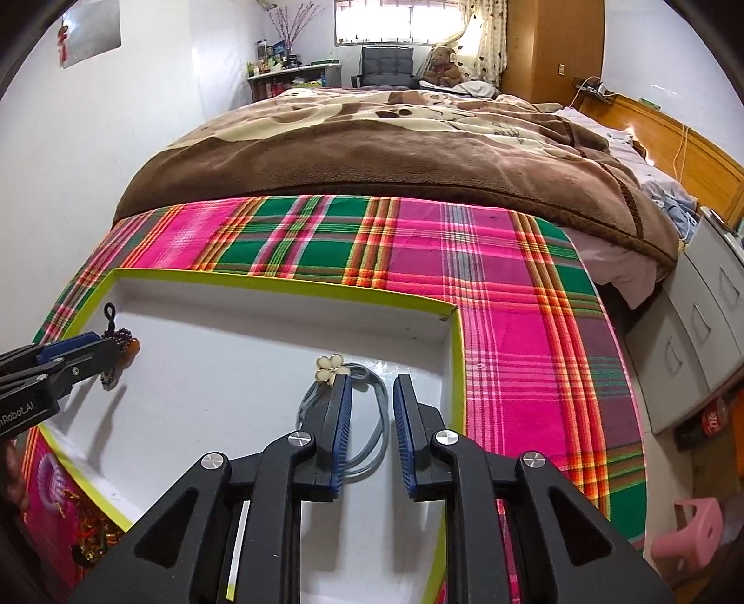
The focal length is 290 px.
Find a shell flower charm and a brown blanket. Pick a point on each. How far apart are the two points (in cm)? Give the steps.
Shell flower charm: pixel (329, 365), depth ≈ 13.6 cm
Brown blanket: pixel (409, 143), depth ≈ 57.5 cm
Gap across the image ≈ 42.8 cm
Depth gap = 57.5 − 13.6 = 43.9 cm
Total distance = √(gap across the image² + depth gap²) = √(42.8² + 43.9²) = 61.3 cm
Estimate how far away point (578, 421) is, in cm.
12.3
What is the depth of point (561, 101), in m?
1.206
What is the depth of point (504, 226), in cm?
24.2
